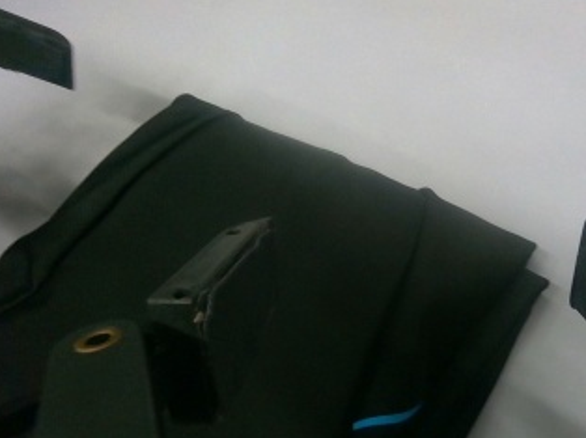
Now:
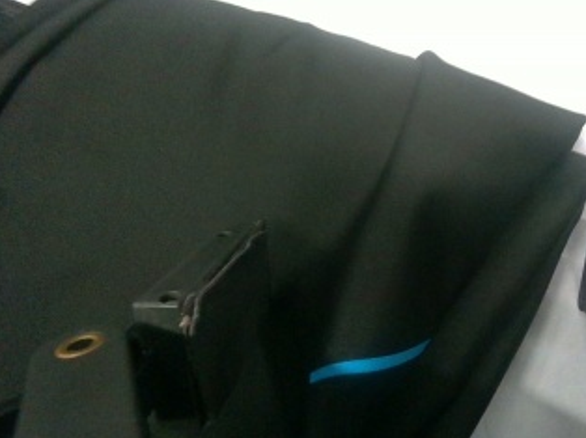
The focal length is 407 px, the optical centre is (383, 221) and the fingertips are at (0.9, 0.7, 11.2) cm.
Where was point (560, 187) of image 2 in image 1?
[519, 292]
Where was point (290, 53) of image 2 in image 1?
[332, 179]
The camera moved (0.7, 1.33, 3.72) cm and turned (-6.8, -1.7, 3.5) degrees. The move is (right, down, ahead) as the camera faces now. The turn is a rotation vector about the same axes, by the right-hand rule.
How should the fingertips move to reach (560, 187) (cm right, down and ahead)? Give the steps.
Same point in image 1: (519, 292)
Lens distortion: small
Without the rotation = (519, 292) rotated by (6.8, 1.7, -3.5) degrees = (533, 235)
Shift in y = 235 - 187 = 48 px
Pixels from centre = 235 - 221 = 14 px
Depth = (focal length * move down - pixels from centre * move ahead) / shift = (407 * 1.33 - 14 * 3.72) / 48 = (541.31 - 52.08) / 48 = 489.23 / 48 = 10.2 cm
Right of the camera = (x - centre x) * depth / focal length = (560 - 383) * 10.2 / 407 = 4.4 cm
Down from the camera = (y - centre y) * depth / focal length = (187 - 221) * 10.2 / 407 = -0.9 cm
From the fingertips = (right, down, depth) - fingertips = (4.4, -0.9, 10.2) - (0.9, 0.7, 11.2) = (3.5, -1.6, -1.0) cm
Would closing now pinch that exact spot? maybe
